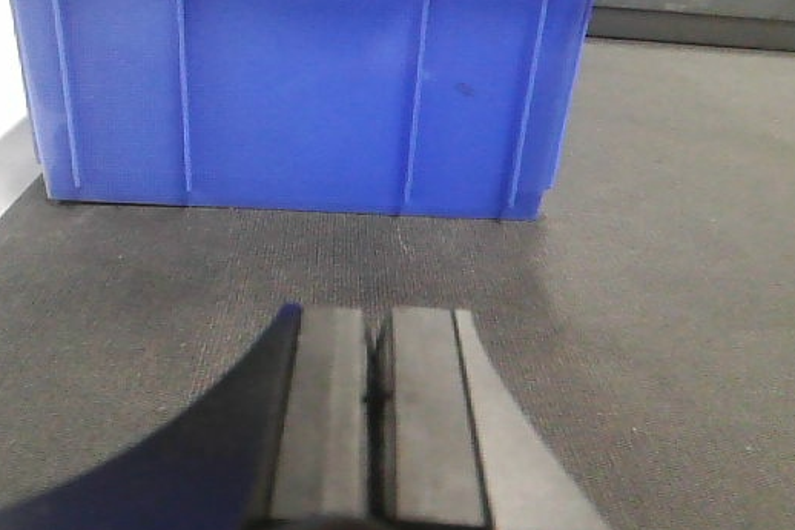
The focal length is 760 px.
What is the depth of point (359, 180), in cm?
47.2
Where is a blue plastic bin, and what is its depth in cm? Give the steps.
Location: (241, 45)
Edge pixels: (17, 34), (578, 57)
Size in the image = √((578 - 17)² + (57 - 34)²) = 561 px
Physical size ≈ 32.1 cm
Depth = focal length · physical size / size in the image = 760 · 32.1 / 561 = 43.5 cm
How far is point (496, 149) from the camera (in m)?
0.48
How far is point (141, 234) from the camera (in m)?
0.43
